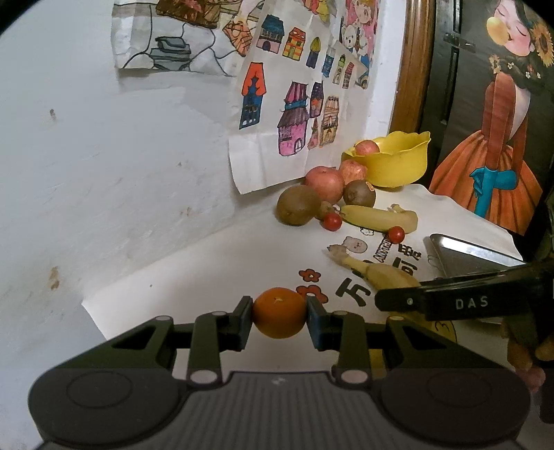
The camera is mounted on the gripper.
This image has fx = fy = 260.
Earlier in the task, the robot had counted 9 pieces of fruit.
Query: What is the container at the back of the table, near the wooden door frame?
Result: It is a yellow bowl.
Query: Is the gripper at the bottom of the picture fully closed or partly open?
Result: The gripper is partly open, with a gap between its fingers.
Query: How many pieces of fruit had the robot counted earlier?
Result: The robot had counted 9 pieces of fruit.
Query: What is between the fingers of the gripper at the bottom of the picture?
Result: A round orange fruit is between the gripper's fingers.
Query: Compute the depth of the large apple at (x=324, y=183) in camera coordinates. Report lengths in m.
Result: Approximately 0.394 meters.
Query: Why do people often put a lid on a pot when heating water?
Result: A lid keeps the heat in so the water boils faster.
